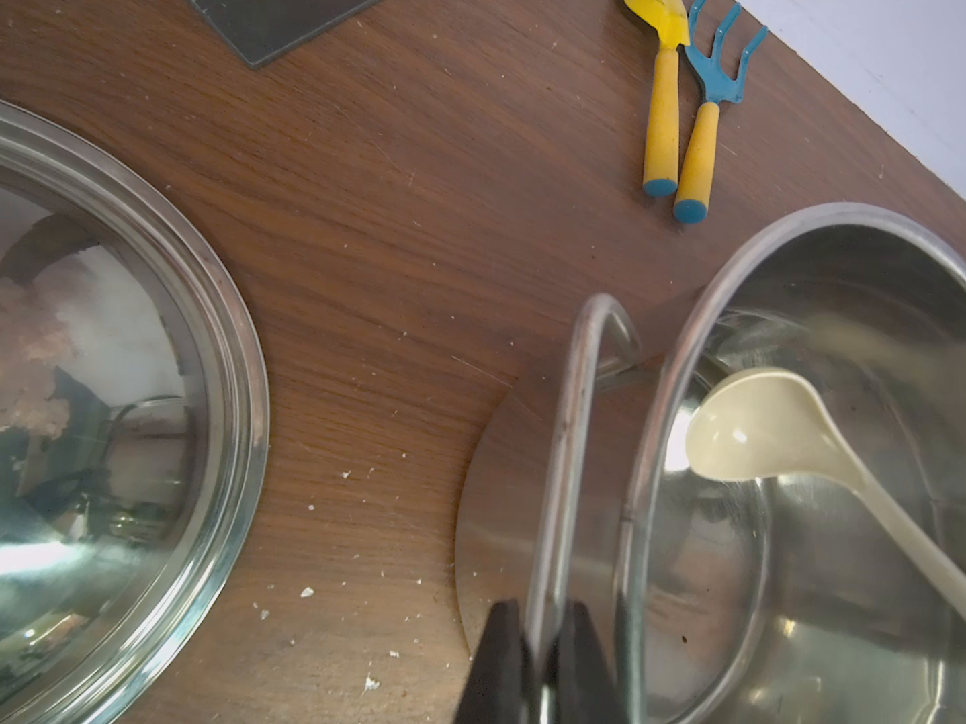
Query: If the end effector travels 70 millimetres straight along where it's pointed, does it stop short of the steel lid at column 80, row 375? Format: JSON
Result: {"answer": true}
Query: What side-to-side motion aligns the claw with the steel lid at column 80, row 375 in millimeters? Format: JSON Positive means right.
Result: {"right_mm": -197}
